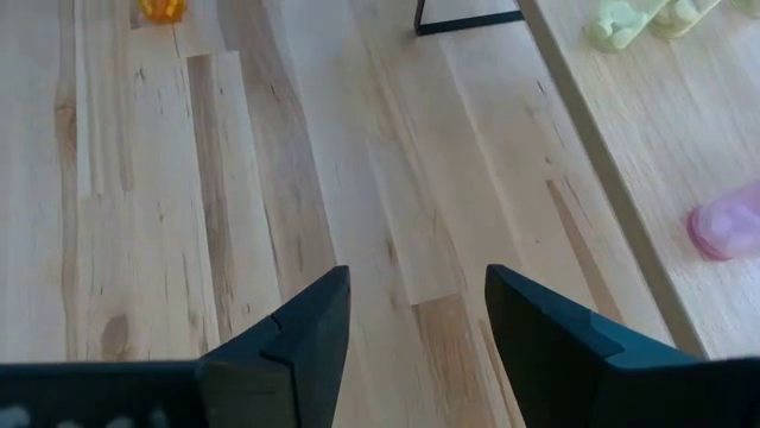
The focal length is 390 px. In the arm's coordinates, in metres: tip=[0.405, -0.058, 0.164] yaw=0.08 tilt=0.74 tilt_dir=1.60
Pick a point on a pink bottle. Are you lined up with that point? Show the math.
Pink bottle: at (724, 220)
Where the gripper would land, going straight down: (390, 333)
Error right in the image ≈ 0.114 m
Error up in the image ≈ 0.027 m
Image right, in the arm's axes = (cos(yaw), sin(yaw)) = (cos(0.08), sin(0.08)) = (0.997, 0.080)
Image up, in the arm's axes = (-sin(yaw), cos(yaw)) = (-0.080, 0.997)
Move = error right * image right + error up * image up = 0.114 * (0.997, 0.080) + 0.027 * (-0.080, 0.997) = (0.111, 0.036) m
Target = tip + move = (0.405, -0.058) + (0.111, 0.036) = (0.516, -0.022) m
Length of the move = sqrt(0.111^2 + 0.036^2) = 0.117 m
Lined up (within 0.02 m)? 0.117 >= 0.02, so no
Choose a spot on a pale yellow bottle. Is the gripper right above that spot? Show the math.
Pale yellow bottle: at (666, 25)
Where the gripper would land, going straight down: (390, 333)
Error right in the image ≈ 0.122 m
Error up in the image ≈ 0.128 m
Image right, in the arm's axes = (cos(yaw), sin(yaw)) = (cos(0.08), sin(0.08)) = (0.997, 0.080)
Image up, in the arm's axes = (-sin(yaw), cos(yaw)) = (-0.080, 0.997)
Move = error right * image right + error up * image up = 0.122 * (0.997, 0.080) + 0.128 * (-0.080, 0.997) = (0.111, 0.137) m
Target = tip + move = (0.405, -0.058) + (0.111, 0.137) = (0.516, 0.079) m
Length of the move = sqrt(0.111^2 + 0.137^2) = 0.176 m
Lined up (within 0.02 m)? 0.176 >= 0.02, so no
